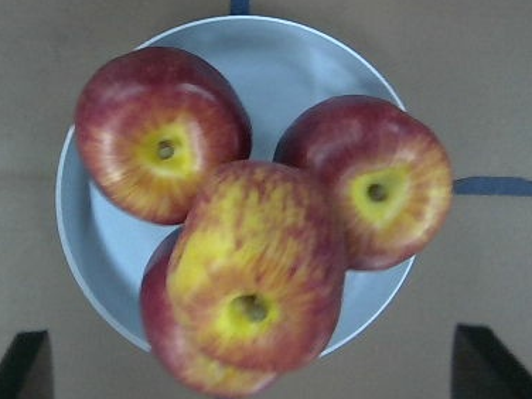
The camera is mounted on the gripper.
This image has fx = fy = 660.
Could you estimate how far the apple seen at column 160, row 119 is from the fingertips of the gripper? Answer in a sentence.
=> The apple seen at column 160, row 119 lies roughly 4.7 in from the fingertips.
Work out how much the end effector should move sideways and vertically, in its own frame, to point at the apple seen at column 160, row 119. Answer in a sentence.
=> The alignment correction needed for the apple seen at column 160, row 119 in gripper coordinates is 1.1 in left and 1.7 in up.
